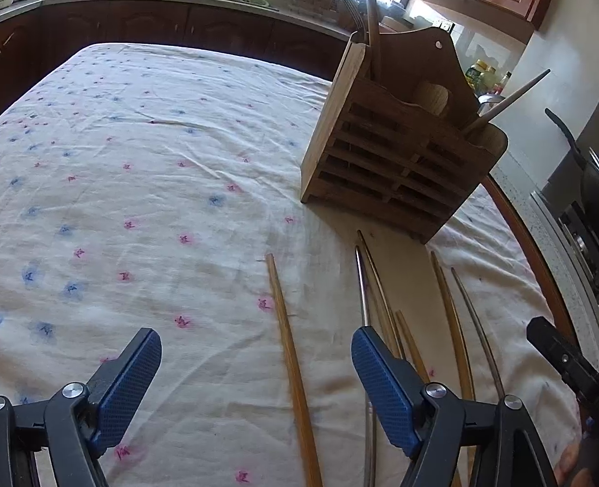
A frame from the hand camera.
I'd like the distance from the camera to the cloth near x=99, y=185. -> 18.0 cm.
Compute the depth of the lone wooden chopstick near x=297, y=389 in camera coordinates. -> 14.6 cm.
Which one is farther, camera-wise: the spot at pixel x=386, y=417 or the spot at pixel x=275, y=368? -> The spot at pixel x=275, y=368.
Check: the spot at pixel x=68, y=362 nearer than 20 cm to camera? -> Yes.
